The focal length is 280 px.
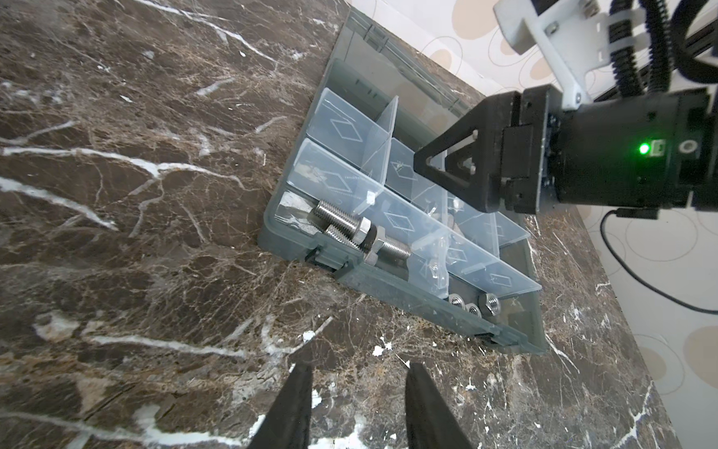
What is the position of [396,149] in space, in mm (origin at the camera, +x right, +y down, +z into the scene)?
(37, -69, 272)

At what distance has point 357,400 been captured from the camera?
0.21 m

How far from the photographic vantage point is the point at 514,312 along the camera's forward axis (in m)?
0.32

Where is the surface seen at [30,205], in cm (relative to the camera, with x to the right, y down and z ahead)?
(-18.5, -1.0, 15.5)

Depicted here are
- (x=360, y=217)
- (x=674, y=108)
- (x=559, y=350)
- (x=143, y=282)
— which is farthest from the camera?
(x=559, y=350)

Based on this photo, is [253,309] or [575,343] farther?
[575,343]

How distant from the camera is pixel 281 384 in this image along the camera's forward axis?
187 mm

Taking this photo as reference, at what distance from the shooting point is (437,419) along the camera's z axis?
69 mm

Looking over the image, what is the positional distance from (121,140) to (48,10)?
0.356 ft

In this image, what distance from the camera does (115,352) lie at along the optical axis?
0.495 ft

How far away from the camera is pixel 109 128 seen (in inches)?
7.53

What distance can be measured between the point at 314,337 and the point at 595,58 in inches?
9.78

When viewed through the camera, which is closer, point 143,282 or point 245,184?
point 143,282

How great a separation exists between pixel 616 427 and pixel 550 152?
0.45 meters

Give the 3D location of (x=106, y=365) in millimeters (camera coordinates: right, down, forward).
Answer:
(-135, 70, 147)

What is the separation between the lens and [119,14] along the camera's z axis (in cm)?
22.8

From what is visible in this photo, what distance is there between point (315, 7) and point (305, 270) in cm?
36.1

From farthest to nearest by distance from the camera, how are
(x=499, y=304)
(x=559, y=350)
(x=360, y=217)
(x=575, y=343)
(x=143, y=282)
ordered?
(x=575, y=343)
(x=559, y=350)
(x=499, y=304)
(x=360, y=217)
(x=143, y=282)

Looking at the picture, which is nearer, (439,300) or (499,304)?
(439,300)

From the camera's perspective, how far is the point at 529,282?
300 mm

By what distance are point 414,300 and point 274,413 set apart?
170mm

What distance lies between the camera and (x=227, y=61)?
10.59 inches

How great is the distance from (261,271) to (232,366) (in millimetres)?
61
